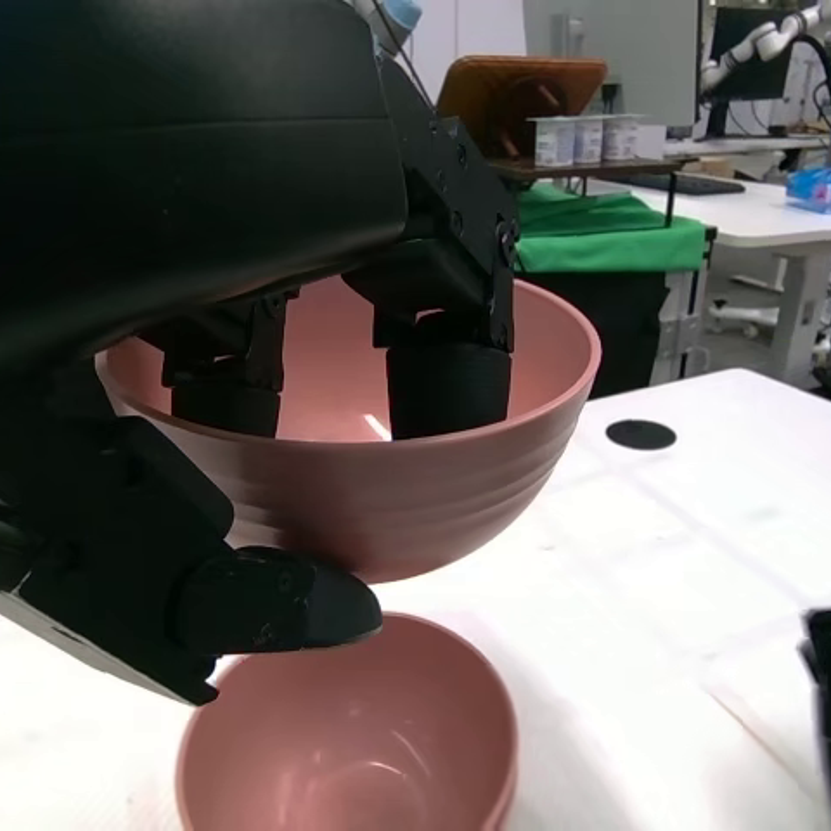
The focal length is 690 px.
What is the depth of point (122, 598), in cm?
8.9
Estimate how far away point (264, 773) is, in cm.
26.7
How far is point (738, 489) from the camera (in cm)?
51.8
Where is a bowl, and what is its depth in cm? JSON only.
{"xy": [388, 731], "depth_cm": 28.9}
